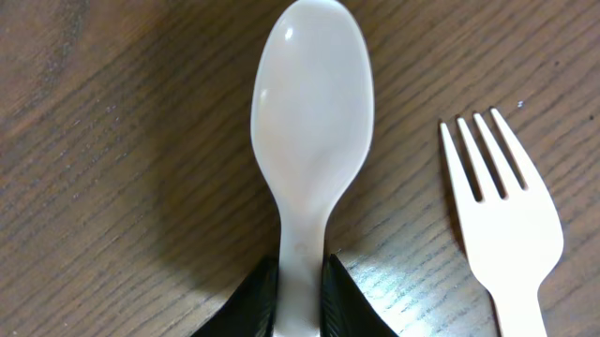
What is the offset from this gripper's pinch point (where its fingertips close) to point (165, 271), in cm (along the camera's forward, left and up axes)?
(0.0, 4.1, 0.2)

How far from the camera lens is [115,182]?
9.1 cm

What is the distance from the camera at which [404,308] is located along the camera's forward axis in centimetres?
9.5

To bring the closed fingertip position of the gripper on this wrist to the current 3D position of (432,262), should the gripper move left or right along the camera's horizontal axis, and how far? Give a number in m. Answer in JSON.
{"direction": "right", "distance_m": 0.042}

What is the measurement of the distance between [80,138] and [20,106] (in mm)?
19

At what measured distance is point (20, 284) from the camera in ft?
0.318

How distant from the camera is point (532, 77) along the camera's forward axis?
0.274 ft

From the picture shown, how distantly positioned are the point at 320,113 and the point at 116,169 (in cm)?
6.3

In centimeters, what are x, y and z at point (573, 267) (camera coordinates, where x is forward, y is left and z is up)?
(9.2, -8.4, -3.1)

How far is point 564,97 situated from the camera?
0.084m

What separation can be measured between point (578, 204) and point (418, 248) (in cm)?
4.8

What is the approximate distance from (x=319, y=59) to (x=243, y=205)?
0.047 m

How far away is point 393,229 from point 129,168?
8.1 cm

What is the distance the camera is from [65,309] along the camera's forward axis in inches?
3.86

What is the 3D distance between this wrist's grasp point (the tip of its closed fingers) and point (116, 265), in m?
0.057

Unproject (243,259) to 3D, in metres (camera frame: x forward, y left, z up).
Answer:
(0.094, 0.017, -0.029)

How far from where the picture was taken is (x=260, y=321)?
2.43 inches

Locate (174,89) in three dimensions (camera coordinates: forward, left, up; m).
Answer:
(0.086, 0.035, 0.022)

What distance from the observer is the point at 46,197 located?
0.092 meters

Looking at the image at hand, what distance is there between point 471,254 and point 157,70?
105 mm

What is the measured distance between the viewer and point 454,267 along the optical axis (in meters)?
0.093
